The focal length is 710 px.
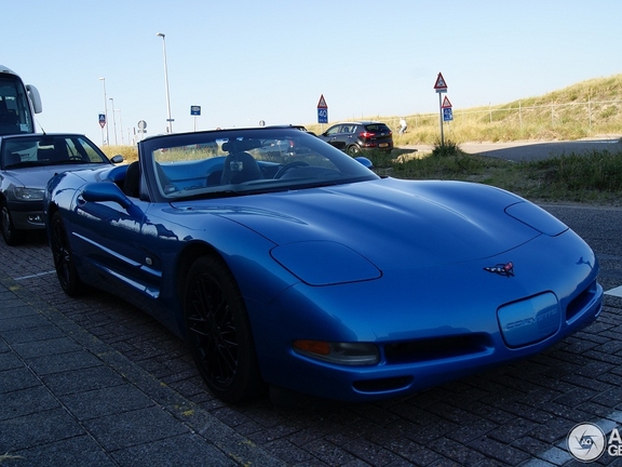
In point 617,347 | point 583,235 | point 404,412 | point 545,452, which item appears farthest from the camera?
point 583,235

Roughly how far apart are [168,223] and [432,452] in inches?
73.7

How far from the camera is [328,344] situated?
2.80 metres

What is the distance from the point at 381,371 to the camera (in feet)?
8.98

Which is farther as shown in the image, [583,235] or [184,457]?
[583,235]

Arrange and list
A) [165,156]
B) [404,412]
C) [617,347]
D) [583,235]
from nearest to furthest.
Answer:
[404,412] < [617,347] < [165,156] < [583,235]

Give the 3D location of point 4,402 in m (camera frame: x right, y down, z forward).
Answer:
(-1.47, 0.81, 3.44)

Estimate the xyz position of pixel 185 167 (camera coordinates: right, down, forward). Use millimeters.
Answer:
(-787, -416, 4477)

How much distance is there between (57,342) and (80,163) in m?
6.53

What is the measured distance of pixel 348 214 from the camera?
3.55 meters

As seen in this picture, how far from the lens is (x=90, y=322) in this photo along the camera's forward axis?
5.17 m

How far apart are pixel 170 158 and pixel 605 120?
42.7 m

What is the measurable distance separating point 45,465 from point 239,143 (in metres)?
2.42

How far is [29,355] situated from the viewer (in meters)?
4.22

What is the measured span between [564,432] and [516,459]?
0.32 meters

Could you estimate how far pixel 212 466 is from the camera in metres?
2.65

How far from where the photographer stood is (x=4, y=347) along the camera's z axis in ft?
14.5

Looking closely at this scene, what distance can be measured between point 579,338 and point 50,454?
2796mm

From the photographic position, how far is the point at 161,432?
2.98 m

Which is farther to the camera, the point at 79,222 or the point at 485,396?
the point at 79,222

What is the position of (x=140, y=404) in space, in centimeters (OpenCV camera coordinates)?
(-79, 79, 331)

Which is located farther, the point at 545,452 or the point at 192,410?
the point at 192,410

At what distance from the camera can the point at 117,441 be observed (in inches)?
115
